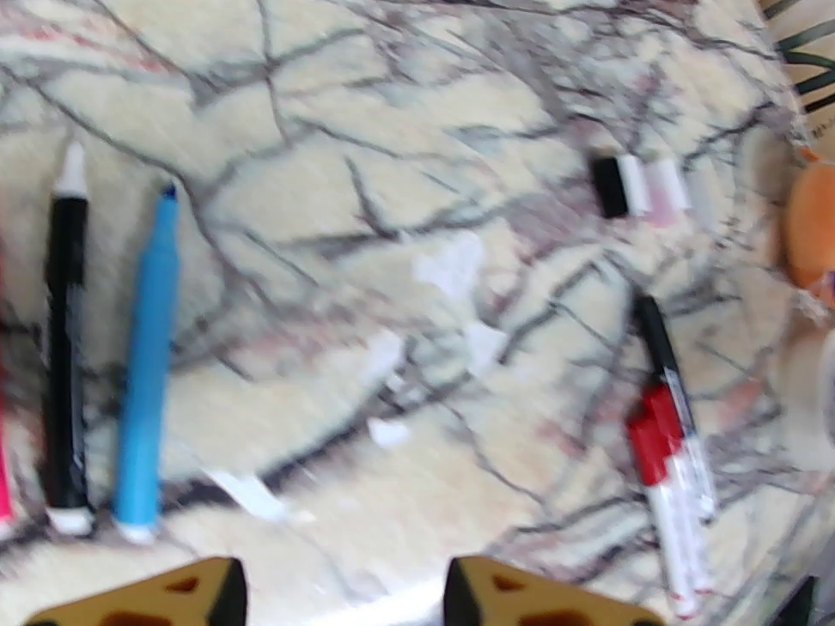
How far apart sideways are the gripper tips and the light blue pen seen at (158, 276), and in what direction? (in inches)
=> Left 2.1 inches
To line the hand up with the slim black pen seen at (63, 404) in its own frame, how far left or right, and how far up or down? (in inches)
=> Left 3.2 inches; down 0.9 inches
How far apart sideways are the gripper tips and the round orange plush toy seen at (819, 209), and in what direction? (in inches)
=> Right 14.2 inches
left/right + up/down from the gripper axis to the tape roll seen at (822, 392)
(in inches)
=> Right 14.2 inches; down 4.6 inches
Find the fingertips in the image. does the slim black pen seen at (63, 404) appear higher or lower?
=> Higher
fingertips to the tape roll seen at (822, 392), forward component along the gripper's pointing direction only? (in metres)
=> ~0.158 metres
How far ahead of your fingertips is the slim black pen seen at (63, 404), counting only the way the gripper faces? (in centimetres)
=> ~7.3 centimetres
